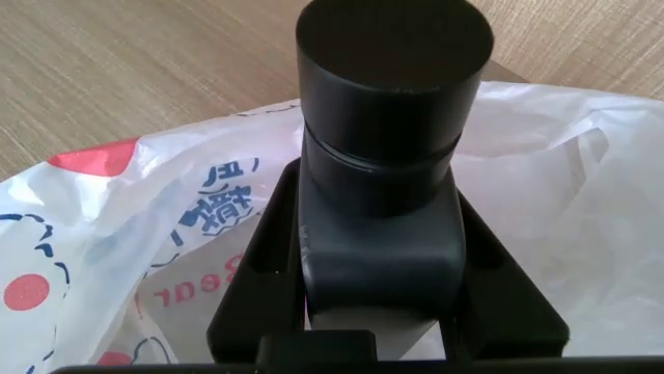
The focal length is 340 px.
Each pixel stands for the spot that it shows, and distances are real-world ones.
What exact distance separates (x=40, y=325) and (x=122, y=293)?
32mm

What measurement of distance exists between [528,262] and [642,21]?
16.9 cm

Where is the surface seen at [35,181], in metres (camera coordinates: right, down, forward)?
(-0.092, -0.001, 0.104)

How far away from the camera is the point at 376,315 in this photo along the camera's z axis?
0.083m

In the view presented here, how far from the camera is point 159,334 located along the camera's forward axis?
178 millimetres

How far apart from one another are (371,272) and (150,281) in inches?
6.37

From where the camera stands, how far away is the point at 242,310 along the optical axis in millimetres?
72

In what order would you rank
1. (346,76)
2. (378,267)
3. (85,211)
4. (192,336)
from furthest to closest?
1. (192,336)
2. (85,211)
3. (378,267)
4. (346,76)

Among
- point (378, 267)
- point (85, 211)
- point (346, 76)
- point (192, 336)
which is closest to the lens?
point (346, 76)

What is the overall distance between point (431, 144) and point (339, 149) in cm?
1.6

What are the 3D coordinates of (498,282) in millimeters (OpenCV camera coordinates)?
(38, 22, 77)

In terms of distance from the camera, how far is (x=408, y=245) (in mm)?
73

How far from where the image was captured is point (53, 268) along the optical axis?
12.1cm

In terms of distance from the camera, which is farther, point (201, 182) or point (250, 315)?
point (201, 182)

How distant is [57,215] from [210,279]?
0.303ft

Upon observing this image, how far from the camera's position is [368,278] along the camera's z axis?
7.4 cm

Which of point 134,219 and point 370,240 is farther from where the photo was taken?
point 134,219

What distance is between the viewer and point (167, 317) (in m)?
0.182

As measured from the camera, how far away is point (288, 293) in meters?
0.075

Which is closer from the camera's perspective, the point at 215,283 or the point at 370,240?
the point at 370,240

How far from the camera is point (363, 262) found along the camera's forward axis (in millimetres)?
73

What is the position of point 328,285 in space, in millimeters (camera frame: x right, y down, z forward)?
(-1, 22, 75)
